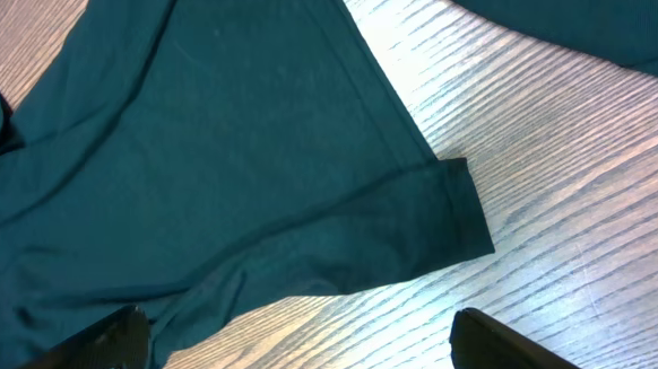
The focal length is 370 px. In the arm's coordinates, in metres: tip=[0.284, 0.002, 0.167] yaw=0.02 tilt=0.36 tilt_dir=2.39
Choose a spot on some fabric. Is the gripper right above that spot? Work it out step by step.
Fabric: at (207, 178)
Spot straight below the gripper: (364, 198)
Error right in the image ≈ -0.126 m
Error up in the image ≈ 0.009 m
Image right, in the arm's axes = (cos(yaw), sin(yaw)) = (cos(0.02), sin(0.02)) = (1.000, 0.020)
Image up, in the arm's axes = (-sin(yaw), cos(yaw)) = (-0.020, 1.000)
Move = error right * image right + error up * image up = -0.126 * (1.000, 0.020) + 0.009 * (-0.020, 1.000) = (-0.126, 0.006) m
Target = tip + move = (0.284, 0.002) + (-0.126, 0.006) = (0.158, 0.008) m
Length of the move = sqrt((-0.126)^2 + 0.006^2) = 0.126 m
Lined up (within 0.02 m)? 0.126 >= 0.02, so no
